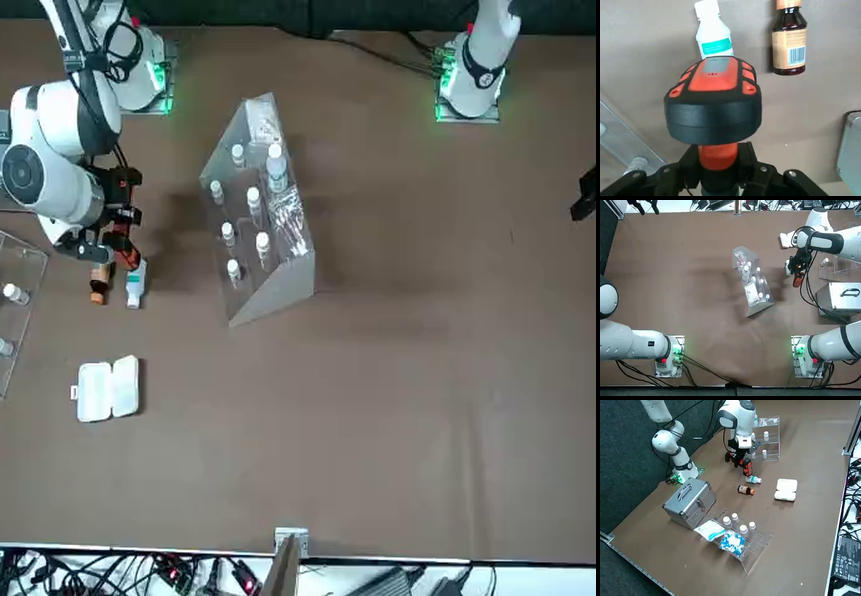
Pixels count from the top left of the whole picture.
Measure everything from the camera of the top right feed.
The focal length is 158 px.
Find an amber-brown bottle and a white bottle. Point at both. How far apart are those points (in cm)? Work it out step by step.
Amber-brown bottle: pixel (788, 41), depth ≈ 19.7 cm
White bottle: pixel (712, 34), depth ≈ 19.0 cm
Difference in the image plane ≈ 9.4 cm
Depth difference = 19.7 - 19.0 = 0.7 cm
Total distance = sqrt(difference in the image plane^2 + depth difference^2) = sqrt(9.4^2 + 0.7^2) = 9.4 cm
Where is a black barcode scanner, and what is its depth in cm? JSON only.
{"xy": [713, 102], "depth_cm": 7.6}
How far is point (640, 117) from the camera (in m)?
0.287
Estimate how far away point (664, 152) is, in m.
0.326
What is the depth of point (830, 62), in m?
0.251
